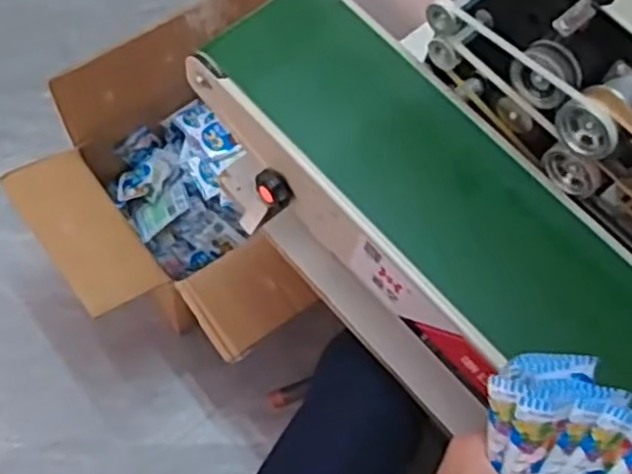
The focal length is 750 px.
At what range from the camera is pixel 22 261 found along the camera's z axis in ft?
3.948

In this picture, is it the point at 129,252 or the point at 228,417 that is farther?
the point at 228,417

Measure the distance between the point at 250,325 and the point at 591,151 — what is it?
515 mm

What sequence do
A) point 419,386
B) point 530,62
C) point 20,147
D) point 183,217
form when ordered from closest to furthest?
point 530,62 → point 419,386 → point 183,217 → point 20,147

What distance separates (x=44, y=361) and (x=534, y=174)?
2.718ft

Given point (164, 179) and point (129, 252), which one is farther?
point (164, 179)

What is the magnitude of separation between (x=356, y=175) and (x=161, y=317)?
23.56 inches

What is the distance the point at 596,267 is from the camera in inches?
25.87

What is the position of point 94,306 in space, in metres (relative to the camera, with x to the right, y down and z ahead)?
(-0.274, 0.086, 0.902)

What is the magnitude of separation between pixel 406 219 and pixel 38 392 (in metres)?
0.720

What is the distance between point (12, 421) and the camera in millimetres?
1120

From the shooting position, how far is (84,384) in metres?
1.159

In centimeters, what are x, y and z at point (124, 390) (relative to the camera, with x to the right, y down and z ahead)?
(-30.5, 24.6, 116.7)

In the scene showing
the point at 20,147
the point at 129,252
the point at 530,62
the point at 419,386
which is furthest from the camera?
the point at 20,147

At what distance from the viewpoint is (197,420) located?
45.98 inches

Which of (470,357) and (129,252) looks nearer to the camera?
(470,357)

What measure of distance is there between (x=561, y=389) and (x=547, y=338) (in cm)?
22.4

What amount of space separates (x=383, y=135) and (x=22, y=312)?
29.15 inches

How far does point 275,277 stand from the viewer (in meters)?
1.015

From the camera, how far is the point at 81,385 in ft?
3.799

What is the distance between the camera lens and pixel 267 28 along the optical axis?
71.0 centimetres

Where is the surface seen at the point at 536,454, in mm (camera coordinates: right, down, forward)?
(132, 132, 468)

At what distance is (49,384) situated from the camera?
1149mm
